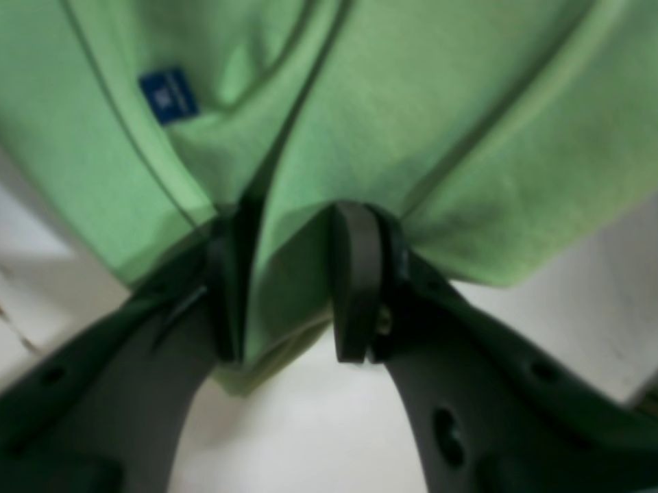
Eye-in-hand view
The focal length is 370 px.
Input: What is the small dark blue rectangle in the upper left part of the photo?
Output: It looks like a tag or label attached to the cloth.
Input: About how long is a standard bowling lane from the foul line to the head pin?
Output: It is about 18 metres, or 60 feet, long.
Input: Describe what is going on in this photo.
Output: A black two-fingered gripper is at a piece of green fabric, with part of the cloth bunched between its fingers. The fabric lies in loose folds over a pale, blurry surface. A little dark blue tag is attached near one of its edges.
Input: Are the camera and the small dark blue tag at pixel (169, 94) separated by more than 30 cm?
Output: No.
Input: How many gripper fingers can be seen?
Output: Two
